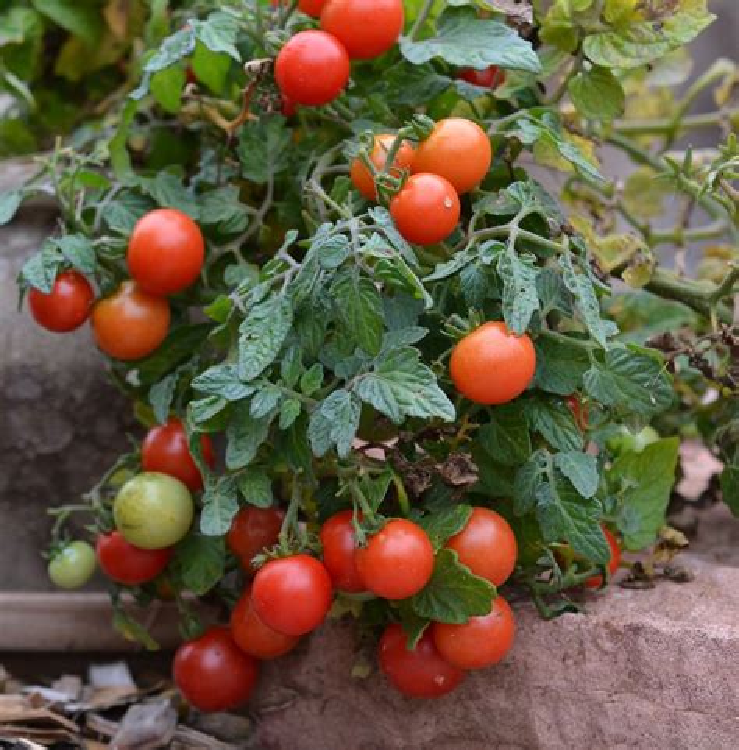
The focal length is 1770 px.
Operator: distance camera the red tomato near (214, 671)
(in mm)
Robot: I'd estimate 602 millimeters.
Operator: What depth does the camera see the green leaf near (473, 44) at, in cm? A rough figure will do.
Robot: The green leaf near (473, 44) sits about 60 centimeters away.
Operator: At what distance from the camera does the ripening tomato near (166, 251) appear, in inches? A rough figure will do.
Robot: Its depth is about 23 inches.
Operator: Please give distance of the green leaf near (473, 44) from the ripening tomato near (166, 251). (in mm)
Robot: About 125 millimeters apart.
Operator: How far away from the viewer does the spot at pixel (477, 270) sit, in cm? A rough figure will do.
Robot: Looks like 54 centimeters.
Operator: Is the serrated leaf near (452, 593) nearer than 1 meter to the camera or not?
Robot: Yes.
